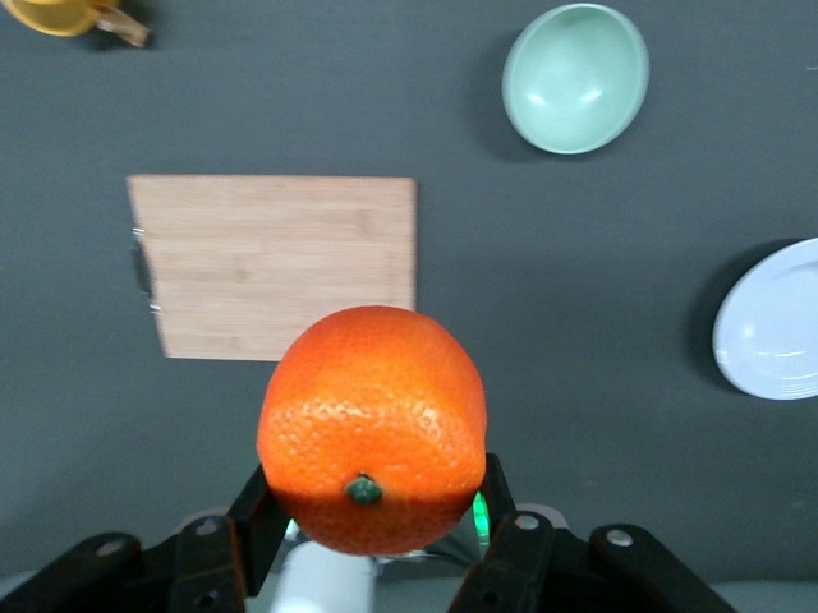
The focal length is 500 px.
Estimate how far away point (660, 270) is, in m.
0.608
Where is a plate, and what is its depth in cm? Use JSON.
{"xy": [764, 331], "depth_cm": 61.9}
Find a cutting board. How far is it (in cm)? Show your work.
Position in the image: (253, 256)
Edges: (149, 267), (415, 269)
Size in the image = √((415 − 149)² + (269 − 267)²) = 266 px
Physical size ≈ 33.2 cm
Distance = focal length × physical size ÷ size in the image = 500 × 33.2 ÷ 266 = 62.4 cm
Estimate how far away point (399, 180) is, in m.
0.565
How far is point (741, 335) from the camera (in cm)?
61.2
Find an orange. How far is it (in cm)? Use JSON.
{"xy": [373, 422], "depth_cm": 12.5}
